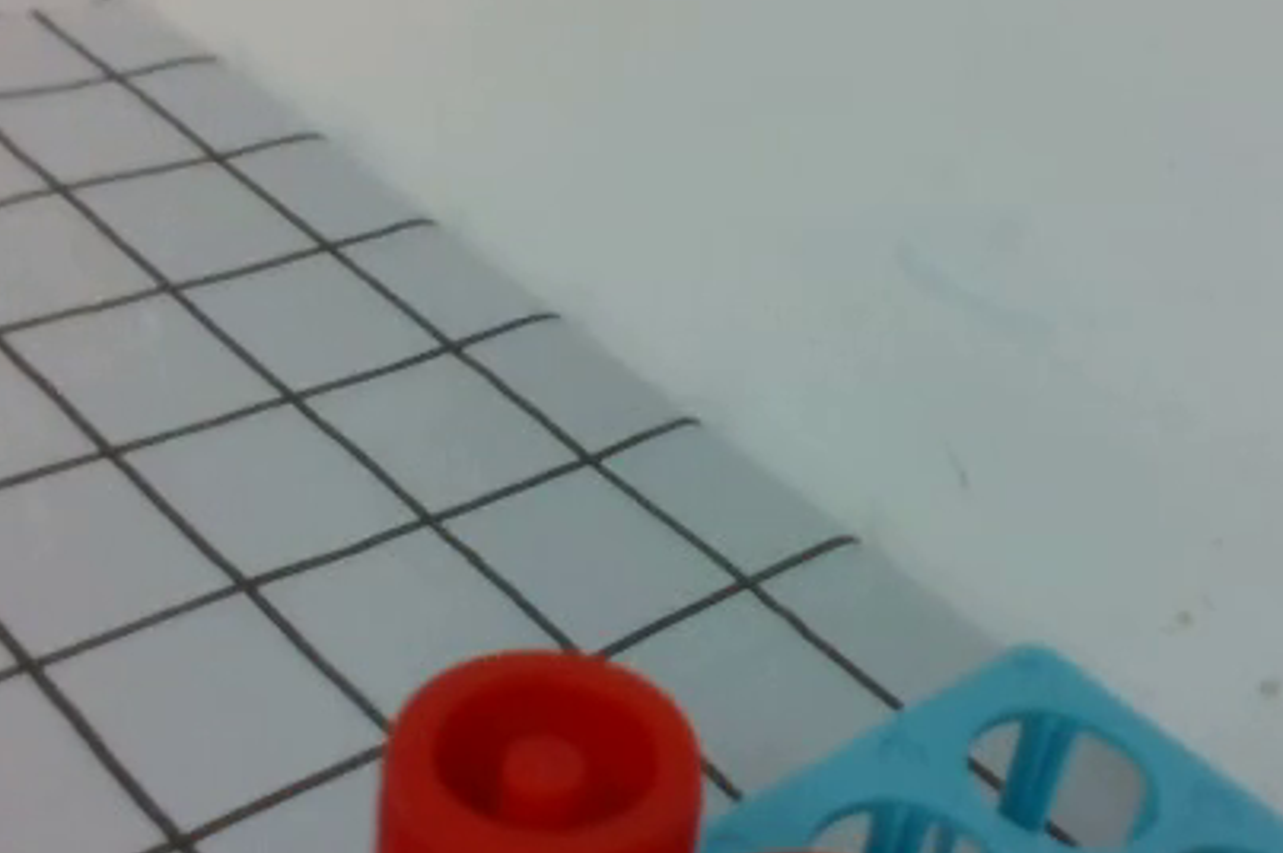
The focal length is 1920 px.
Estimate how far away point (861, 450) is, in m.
0.36
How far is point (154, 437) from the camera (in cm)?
36.3
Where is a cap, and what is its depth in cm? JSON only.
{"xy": [542, 778], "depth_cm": 17.1}
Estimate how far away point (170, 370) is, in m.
0.38
